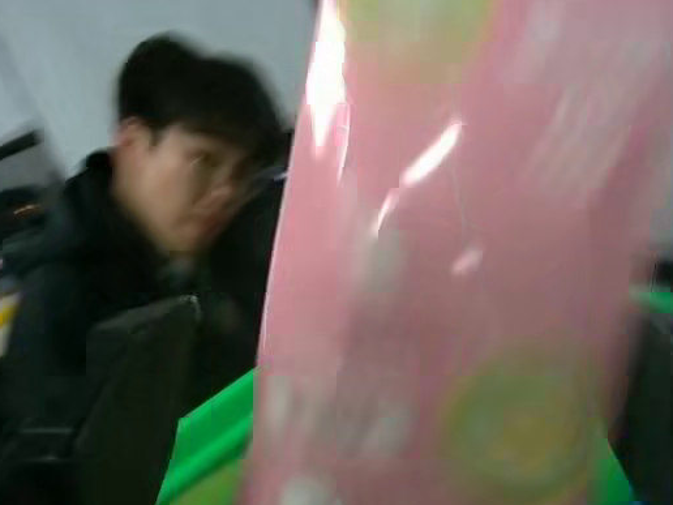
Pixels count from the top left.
Give the depth of the point at 198,153 relative to the camera. Use metres. 0.600 meters
Give the depth of the point at 540,135 relative to the camera. Use metres. 0.068 meters
Give the depth of the point at 661,486 relative to the camera. Use metres. 0.072 meters
Give the depth of the point at 480,122 relative to the camera. Use metres. 0.068 meters
Give the depth of the point at 531,426 relative to the camera. Use metres. 0.067 meters
